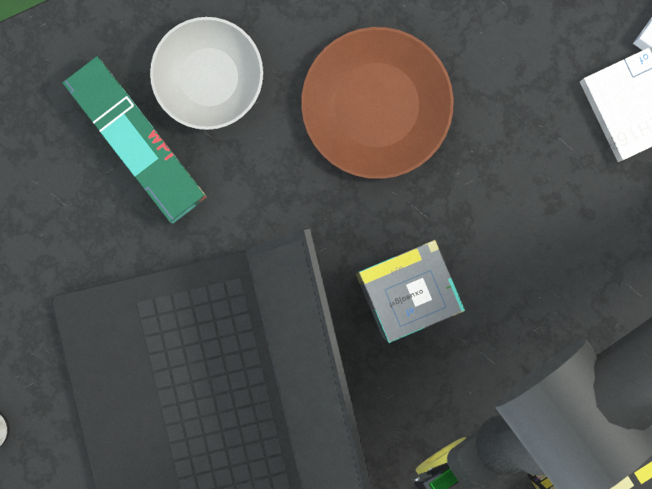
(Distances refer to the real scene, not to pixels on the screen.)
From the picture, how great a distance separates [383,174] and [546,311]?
225 millimetres

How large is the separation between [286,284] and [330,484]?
0.202 meters

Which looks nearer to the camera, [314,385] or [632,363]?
[632,363]

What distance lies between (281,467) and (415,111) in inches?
15.68

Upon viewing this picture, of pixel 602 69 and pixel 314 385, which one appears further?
pixel 602 69

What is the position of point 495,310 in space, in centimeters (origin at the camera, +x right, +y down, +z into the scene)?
(17.8, 6.9, 171.5)

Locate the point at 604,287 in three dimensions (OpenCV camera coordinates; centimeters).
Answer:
(29.3, 4.5, 171.5)

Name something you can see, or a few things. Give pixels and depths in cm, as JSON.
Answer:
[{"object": "plate", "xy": [377, 103], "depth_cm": 171.7}, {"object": "box", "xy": [623, 103], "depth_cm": 168.9}]

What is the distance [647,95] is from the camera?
5.543 ft

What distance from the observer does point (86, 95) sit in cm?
168.3

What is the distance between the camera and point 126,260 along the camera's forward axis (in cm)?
171.7

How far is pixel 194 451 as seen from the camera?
169.9 centimetres

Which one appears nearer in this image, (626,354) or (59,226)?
(626,354)

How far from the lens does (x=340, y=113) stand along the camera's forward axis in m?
1.717

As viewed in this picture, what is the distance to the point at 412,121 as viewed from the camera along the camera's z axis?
67.57 inches

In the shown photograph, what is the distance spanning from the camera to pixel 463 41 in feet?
5.651

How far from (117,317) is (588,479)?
66.7 centimetres

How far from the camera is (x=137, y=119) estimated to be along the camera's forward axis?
1.682m
